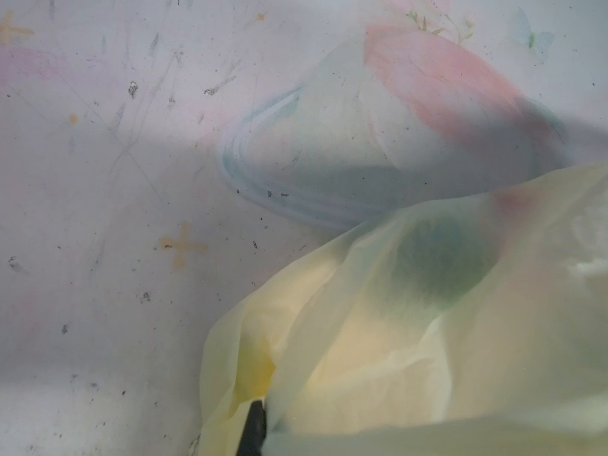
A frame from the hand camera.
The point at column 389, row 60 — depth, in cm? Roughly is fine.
22 cm
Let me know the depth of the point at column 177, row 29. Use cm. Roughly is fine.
16 cm
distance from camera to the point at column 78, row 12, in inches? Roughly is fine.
6 in
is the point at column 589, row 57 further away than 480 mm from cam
no
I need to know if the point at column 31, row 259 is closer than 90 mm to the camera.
no
